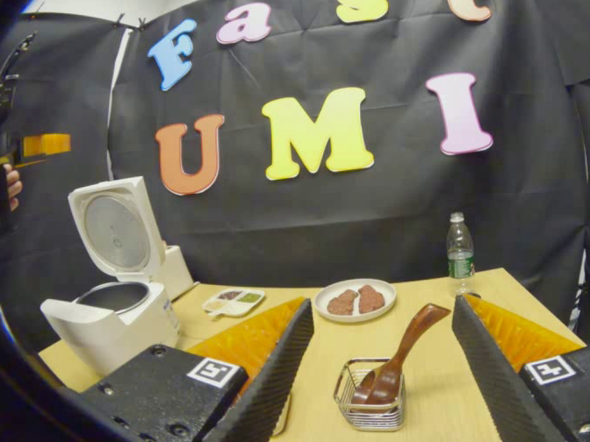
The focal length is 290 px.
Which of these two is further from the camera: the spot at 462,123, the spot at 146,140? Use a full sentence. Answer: Of the spot at 462,123 and the spot at 146,140, the one with the larger depth is the spot at 146,140.
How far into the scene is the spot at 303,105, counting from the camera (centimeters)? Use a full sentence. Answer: From where the picture was taken, the spot at 303,105 is about 87.6 cm away.
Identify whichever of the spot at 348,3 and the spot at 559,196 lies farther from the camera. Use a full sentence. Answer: Comparing the spot at 559,196 and the spot at 348,3, the more distant object is the spot at 348,3.
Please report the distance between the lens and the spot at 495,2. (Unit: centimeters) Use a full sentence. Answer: From the lens, the spot at 495,2 is about 52.6 cm away.
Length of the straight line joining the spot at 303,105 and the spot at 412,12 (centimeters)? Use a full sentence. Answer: Measured in 3D, the distance from the spot at 303,105 to the spot at 412,12 is 57.2 cm.
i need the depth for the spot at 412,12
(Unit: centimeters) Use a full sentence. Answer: Seen from the camera, the spot at 412,12 lies at a depth of 67.7 cm.
